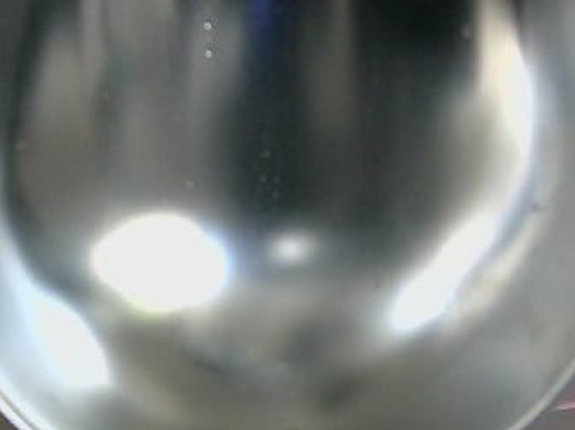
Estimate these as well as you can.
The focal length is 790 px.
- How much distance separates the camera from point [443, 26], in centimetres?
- Looks like 14.0 centimetres.
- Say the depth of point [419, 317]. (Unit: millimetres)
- About 134 millimetres from the camera.
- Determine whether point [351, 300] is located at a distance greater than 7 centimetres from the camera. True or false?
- True.
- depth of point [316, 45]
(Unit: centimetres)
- 13.8 centimetres, roughly.
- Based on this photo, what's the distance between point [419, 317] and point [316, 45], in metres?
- The distance is about 0.049 metres.
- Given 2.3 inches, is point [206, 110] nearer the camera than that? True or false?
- False.
